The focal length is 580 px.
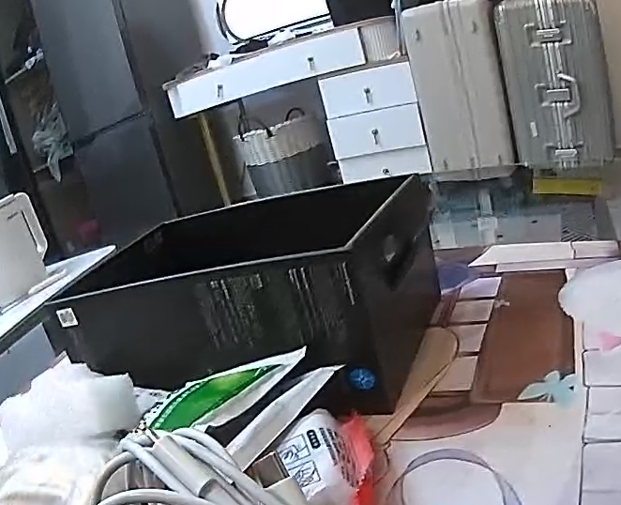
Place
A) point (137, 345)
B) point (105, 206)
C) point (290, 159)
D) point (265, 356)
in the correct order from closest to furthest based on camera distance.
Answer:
point (265, 356) < point (137, 345) < point (290, 159) < point (105, 206)

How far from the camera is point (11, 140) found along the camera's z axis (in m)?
2.82

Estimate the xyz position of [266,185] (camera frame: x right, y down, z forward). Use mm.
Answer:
(-180, -278, 2351)

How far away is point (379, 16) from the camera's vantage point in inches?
77.90

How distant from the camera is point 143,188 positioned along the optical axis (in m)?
2.52

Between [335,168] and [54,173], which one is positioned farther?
[54,173]

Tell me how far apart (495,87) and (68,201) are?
2.14 metres

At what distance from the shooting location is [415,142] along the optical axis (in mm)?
2033

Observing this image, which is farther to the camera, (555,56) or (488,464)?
(555,56)

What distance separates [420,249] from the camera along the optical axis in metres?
0.30

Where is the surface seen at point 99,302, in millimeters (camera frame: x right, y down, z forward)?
(-103, 19, 270)

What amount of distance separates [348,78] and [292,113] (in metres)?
0.57

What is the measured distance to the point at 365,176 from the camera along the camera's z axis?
7.105 ft

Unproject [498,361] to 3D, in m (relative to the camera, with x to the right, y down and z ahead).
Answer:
(0.085, 0.048, 0.246)

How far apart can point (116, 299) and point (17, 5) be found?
303.0 cm

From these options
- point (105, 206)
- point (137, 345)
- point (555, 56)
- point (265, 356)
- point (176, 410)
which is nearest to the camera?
point (176, 410)

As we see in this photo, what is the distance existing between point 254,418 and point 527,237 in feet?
0.90

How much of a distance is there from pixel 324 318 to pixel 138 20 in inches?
97.79

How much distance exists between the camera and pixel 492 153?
1.93 metres

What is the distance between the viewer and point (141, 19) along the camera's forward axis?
91.84 inches

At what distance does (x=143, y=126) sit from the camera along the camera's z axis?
238.7 cm

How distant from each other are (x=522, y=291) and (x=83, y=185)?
9.200 feet

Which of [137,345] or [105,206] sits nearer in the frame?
[137,345]
